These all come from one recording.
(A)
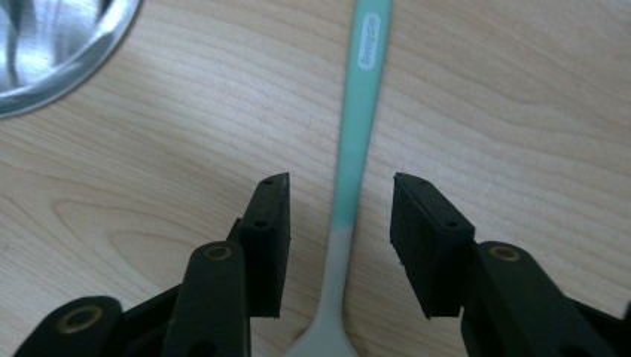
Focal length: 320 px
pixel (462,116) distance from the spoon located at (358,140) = 46 millimeters.
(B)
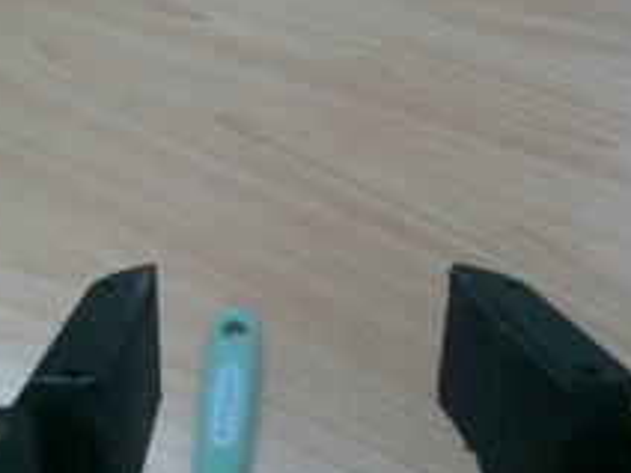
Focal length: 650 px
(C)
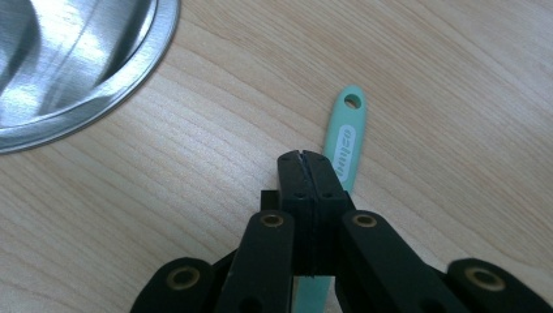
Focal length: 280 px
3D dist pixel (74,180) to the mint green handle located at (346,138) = 108 millimeters.
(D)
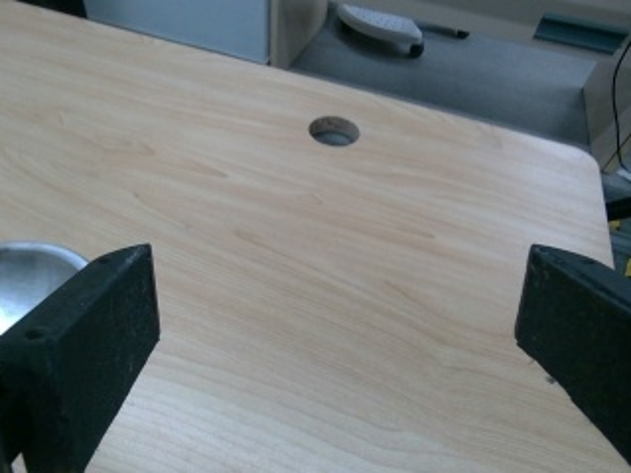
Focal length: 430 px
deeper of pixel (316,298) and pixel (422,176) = Pixel (422,176).
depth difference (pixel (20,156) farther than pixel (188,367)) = 106 millimeters.
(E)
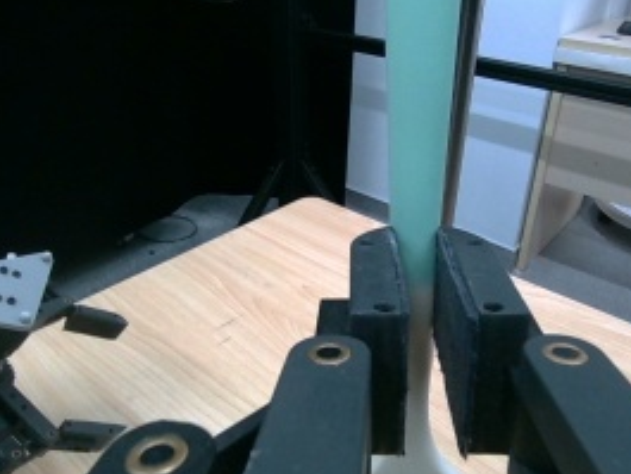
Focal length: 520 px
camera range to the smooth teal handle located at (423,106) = 83 millimeters.
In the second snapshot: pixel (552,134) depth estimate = 264 millimeters.
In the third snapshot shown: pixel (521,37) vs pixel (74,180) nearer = Pixel (74,180).
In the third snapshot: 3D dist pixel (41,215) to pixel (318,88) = 121 millimeters.
